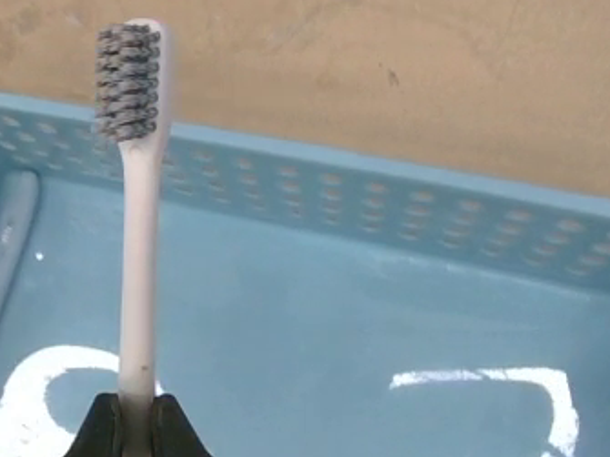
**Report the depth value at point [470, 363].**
approx. 32.1 centimetres

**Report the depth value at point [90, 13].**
approx. 36.6 centimetres

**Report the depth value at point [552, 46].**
approx. 35.1 centimetres

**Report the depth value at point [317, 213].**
approx. 30.8 centimetres

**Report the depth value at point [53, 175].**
approx. 34.1 centimetres

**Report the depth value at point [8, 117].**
approx. 27.8 centimetres

